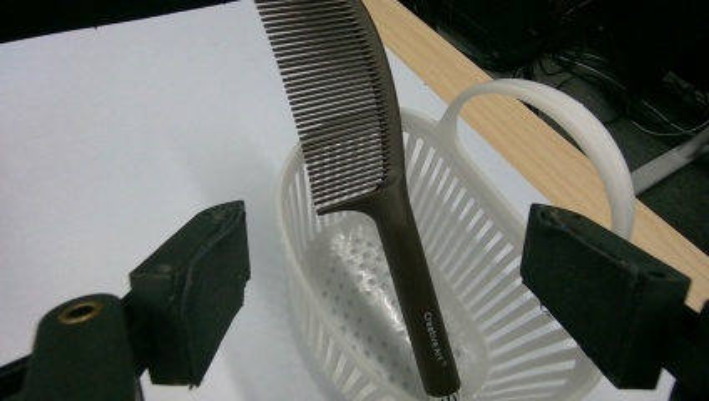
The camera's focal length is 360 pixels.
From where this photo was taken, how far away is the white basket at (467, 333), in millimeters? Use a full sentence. Relative to the camera, the white basket at (467, 333) sits at a depth of 205 millimeters.
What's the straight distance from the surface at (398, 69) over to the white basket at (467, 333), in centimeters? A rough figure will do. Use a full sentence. The surface at (398, 69) and the white basket at (467, 333) are 25 centimeters apart.
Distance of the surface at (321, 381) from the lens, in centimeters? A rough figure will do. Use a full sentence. Looking through the camera, the surface at (321, 381) is about 19 centimeters away.
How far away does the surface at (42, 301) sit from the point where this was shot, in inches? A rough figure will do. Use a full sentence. The camera sees the surface at (42, 301) at a depth of 8 inches.
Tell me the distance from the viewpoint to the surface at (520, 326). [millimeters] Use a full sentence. From the lens, the surface at (520, 326) is about 176 millimeters away.
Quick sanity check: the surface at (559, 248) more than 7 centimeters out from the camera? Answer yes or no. yes
